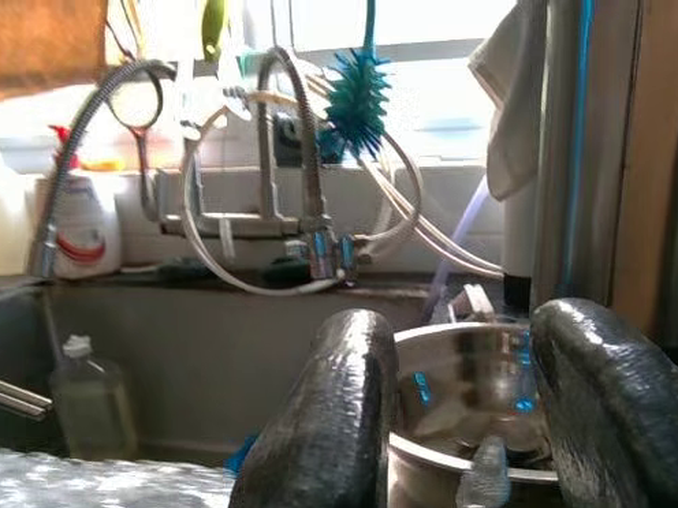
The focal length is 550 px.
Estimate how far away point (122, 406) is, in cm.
70.4
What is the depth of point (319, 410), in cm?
6.5
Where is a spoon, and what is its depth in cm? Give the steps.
Location: (485, 473)
Endpoints: (462, 474), (509, 474)
Apparent size = 509 - 462 = 47 px
Actual size ≈ 1.4 cm
Distance from the camera = focal length × actual size / apparent size = 550 × 1.4 / 47 = 16.4 cm
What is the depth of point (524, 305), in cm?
48.7
